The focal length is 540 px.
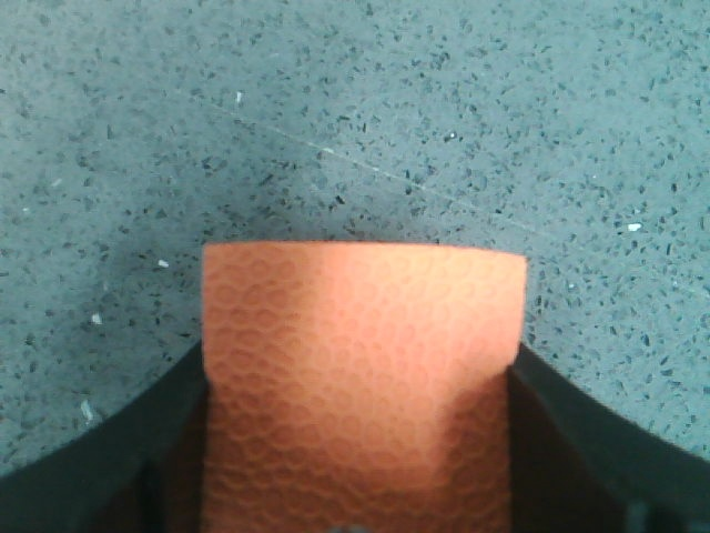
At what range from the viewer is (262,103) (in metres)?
0.169

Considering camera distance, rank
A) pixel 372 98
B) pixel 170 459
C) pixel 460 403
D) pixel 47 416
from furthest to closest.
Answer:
pixel 372 98 > pixel 47 416 > pixel 460 403 > pixel 170 459

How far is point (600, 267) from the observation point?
0.165m

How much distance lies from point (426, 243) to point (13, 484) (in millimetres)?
120

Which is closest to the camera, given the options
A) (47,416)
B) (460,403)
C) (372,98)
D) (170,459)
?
(170,459)

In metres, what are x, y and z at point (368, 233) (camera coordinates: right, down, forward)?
(0.004, -0.002, 0.163)

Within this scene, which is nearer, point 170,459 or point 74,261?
point 170,459

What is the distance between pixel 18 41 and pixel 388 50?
11.4cm

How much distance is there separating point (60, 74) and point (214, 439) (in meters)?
0.130

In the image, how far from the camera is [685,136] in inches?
6.89

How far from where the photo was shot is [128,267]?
157 millimetres

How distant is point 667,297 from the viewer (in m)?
0.165

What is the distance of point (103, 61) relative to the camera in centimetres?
16.8

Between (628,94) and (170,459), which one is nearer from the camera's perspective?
(170,459)

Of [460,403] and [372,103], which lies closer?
[460,403]

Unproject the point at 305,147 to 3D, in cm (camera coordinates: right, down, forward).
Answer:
(-1.5, -2.9, 16.7)

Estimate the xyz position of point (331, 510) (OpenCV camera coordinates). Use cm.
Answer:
(-0.4, 4.4, 9.0)

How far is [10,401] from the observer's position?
14.9 cm

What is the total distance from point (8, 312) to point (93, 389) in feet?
0.107

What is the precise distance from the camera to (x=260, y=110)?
168 millimetres

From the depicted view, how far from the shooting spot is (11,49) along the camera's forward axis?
167 millimetres

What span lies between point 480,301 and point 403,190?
0.240 ft
